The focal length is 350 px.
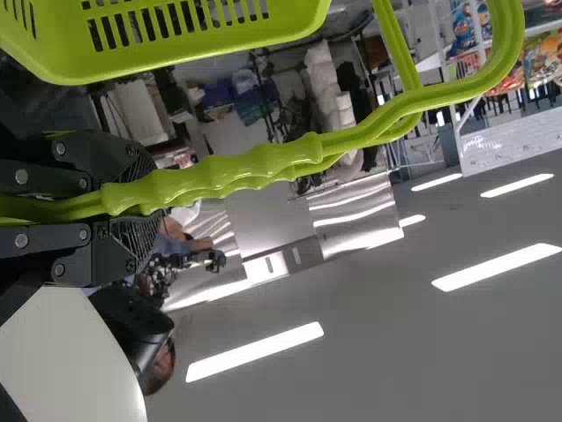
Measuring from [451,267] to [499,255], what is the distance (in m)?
0.49

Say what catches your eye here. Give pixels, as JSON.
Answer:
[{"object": "green basket", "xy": [174, 39]}]

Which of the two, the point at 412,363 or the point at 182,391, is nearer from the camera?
the point at 412,363

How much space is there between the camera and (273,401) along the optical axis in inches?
93.61

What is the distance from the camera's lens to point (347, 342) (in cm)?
281.6

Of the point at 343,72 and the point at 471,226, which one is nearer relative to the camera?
the point at 343,72

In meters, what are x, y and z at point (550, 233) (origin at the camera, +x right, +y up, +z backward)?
(2.901, -0.242, -3.711)

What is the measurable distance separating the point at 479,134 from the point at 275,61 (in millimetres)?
2492

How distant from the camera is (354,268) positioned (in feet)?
14.20

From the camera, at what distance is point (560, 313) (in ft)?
7.92

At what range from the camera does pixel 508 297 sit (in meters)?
2.77

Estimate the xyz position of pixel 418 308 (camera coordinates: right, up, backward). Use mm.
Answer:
(1191, -845, -3001)

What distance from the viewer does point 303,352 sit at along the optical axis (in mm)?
2856

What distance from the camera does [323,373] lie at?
251.7 cm

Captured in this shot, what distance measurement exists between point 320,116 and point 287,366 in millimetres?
2338

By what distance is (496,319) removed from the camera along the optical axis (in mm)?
2547

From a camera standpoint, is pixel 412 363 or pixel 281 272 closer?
pixel 412 363

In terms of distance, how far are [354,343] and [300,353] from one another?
44.7cm
